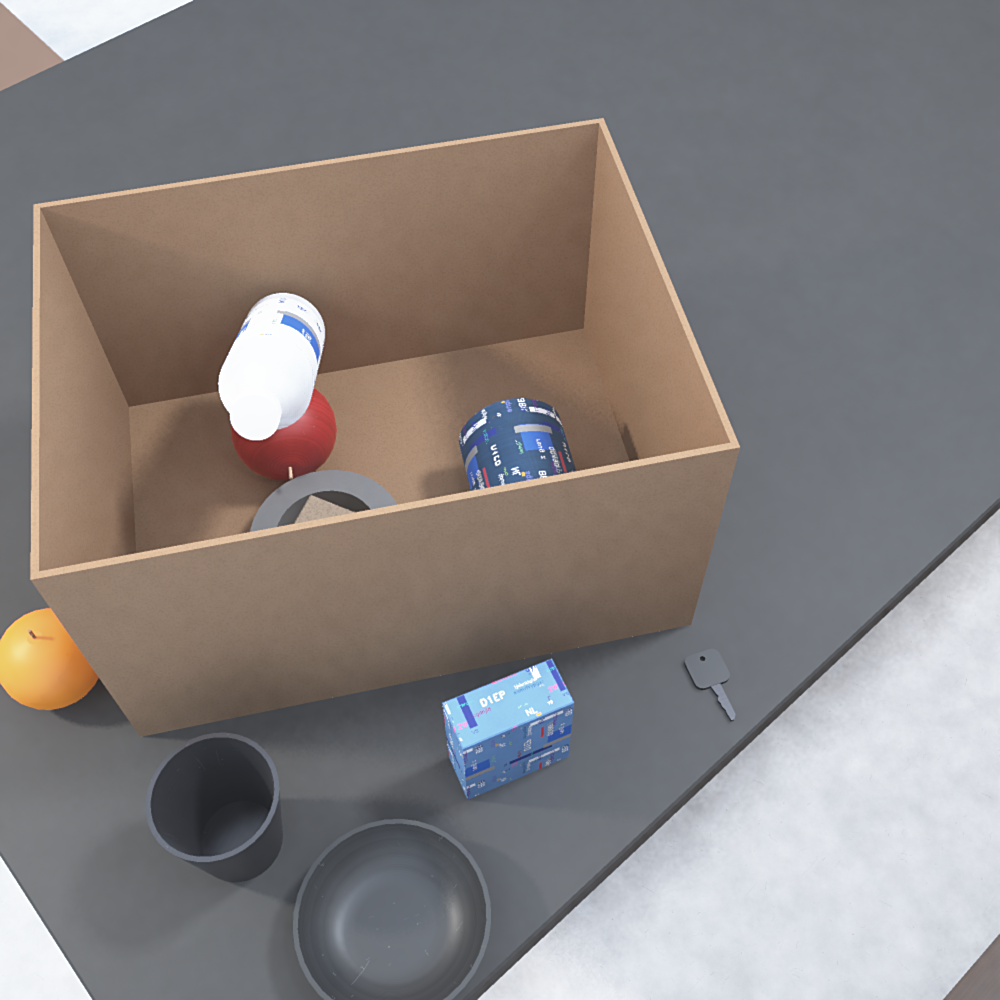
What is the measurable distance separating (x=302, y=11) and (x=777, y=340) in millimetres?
666

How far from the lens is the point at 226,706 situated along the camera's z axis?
0.794 metres

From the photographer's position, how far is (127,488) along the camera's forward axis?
896 mm

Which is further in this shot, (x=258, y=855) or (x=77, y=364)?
(x=77, y=364)

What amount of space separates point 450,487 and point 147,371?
26.4 cm

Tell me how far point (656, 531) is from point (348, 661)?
226 mm

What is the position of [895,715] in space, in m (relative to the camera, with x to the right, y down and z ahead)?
(0.565, 0.308, 1.650)

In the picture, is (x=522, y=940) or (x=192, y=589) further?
(x=522, y=940)

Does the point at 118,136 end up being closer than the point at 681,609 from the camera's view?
No

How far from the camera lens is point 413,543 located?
0.674 metres

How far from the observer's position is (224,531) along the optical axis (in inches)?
35.19

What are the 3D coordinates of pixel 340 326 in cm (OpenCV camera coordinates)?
(-13.0, -14.1, 93.9)

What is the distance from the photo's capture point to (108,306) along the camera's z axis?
0.868 metres

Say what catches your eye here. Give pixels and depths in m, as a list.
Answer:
- key (710, 676): 0.822 m
- cup (218, 806): 0.768 m

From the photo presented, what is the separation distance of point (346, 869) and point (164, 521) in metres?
0.317

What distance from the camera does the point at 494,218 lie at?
2.883 ft

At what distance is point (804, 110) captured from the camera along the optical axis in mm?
1171

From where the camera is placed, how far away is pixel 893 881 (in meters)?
1.520
